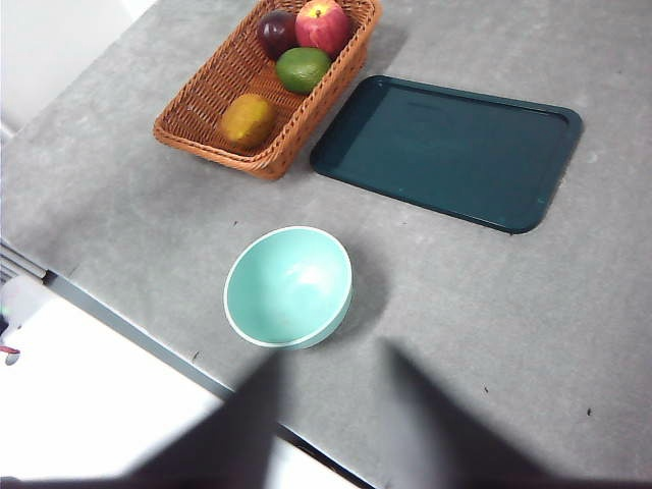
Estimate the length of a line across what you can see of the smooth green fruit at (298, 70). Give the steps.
Real span ≈ 6.0 cm
Endpoints: (285, 88), (315, 48)
Apparent span = √((315 - 285)² + (88 - 48)²) = 50 px
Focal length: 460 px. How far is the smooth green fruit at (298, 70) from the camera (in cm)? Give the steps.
Depth = focal length · real span / apparent span = 460 · 6.0 / 50 = 55.2 cm
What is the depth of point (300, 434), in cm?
39.3
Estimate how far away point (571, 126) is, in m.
0.474
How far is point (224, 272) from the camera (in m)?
0.502
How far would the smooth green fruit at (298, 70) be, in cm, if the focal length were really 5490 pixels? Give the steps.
Depth = focal length · real span / apparent span = 5490 · 6.0 / 50 = 658.8 cm
